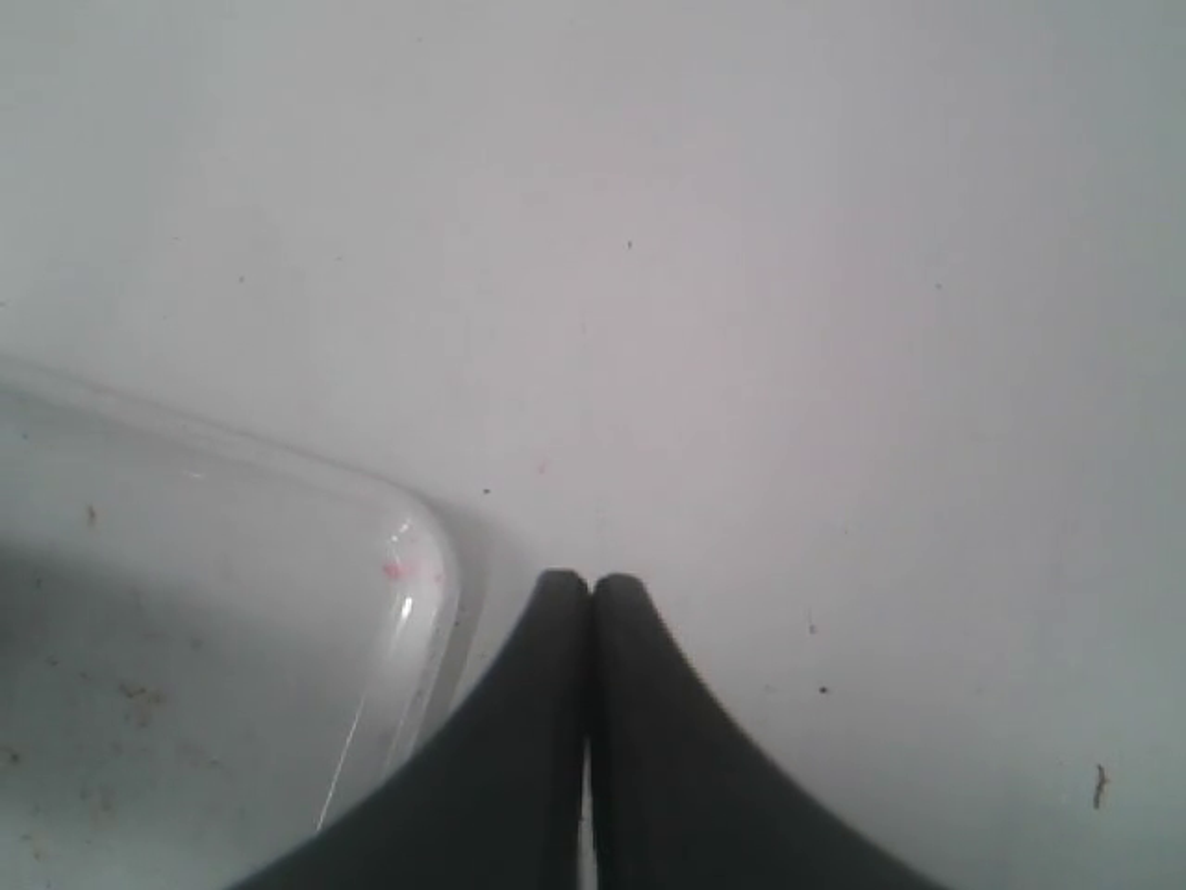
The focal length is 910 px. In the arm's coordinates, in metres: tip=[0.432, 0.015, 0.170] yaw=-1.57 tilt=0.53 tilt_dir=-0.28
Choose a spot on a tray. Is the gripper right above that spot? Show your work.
Tray: pixel (401, 555)
Going straight down, the gripper lands at: (490, 586)
Gap right in the picture ≈ -0.027 m
Gap up in the picture ≈ 0.009 m
Picture right, in the arm's axes = (cos(yaw), sin(yaw)) = (cos(-1.57), sin(-1.57)) = (0.001, -1.000)
Picture up, in the arm's axes = (-sin(yaw), cos(yaw)) = (1.000, 0.001)
Move = gap right · picture right + gap up · picture up = -0.027 · (0.001, -1.000) + 0.009 · (1.000, 0.001) = (0.009, 0.027) m
Goal = tip + move = (0.432, 0.015) + (0.009, 0.027) = (0.441, 0.042) m
Distance to move = √(0.009² + 0.027²) = 0.028 m
Lined up (within 0.02 m)? 0.028 ≥ 0.02, so no
